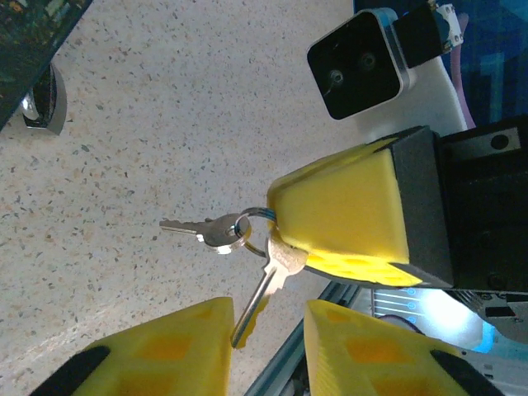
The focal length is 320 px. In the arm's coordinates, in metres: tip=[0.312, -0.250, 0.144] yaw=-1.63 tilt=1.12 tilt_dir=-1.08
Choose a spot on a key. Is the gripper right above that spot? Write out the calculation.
Key: pixel (286, 260)
Where the gripper would land: (40, 267)
Offset right in the picture ≈ 0.004 m
Offset up in the picture ≈ 0.015 m
Picture right, in the arm's axes = (cos(yaw), sin(yaw)) = (cos(-1.63), sin(-1.63)) = (-0.059, -0.998)
Picture up, in the arm's axes = (-sin(yaw), cos(yaw)) = (0.998, -0.059)
Move = offset right × picture right + offset up × picture up = 0.004 × (-0.059, -0.998) + 0.015 × (0.998, -0.059) = (0.015, -0.005) m
Target = tip + move = (0.312, -0.250) + (0.015, -0.005) = (0.327, -0.255) m
Distance to move = √(0.015² + (-0.005)²) = 0.016 m
Lined up (within 0.02 m)? 0.016 < 0.02, so yes
